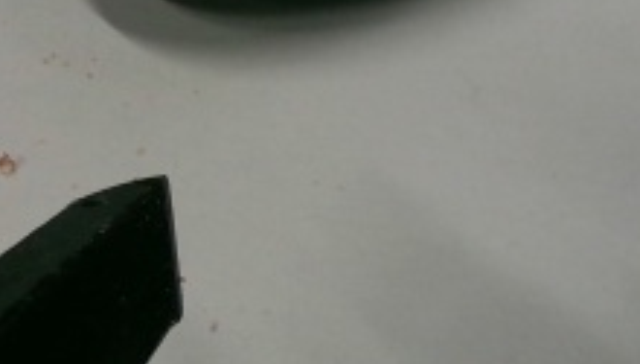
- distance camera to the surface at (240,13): 209 mm
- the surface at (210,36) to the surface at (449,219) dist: 105 mm
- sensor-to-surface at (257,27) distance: 202 mm
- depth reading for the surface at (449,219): 144 mm
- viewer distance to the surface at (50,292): 70 mm
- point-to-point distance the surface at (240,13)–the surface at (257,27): 11 mm
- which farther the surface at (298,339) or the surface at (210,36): the surface at (210,36)
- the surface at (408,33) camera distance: 180 mm
